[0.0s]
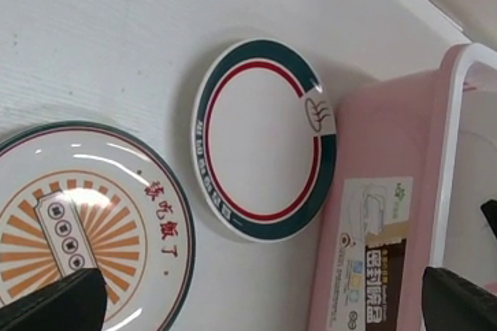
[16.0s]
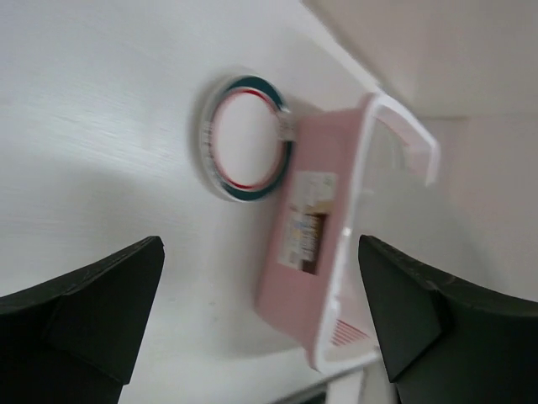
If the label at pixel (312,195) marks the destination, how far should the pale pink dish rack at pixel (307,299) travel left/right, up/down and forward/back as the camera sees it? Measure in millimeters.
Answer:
right 12, up 147, forward 27
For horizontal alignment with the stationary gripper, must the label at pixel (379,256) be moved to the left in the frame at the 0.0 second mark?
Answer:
Yes
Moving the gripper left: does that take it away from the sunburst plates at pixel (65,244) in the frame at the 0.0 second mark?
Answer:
No
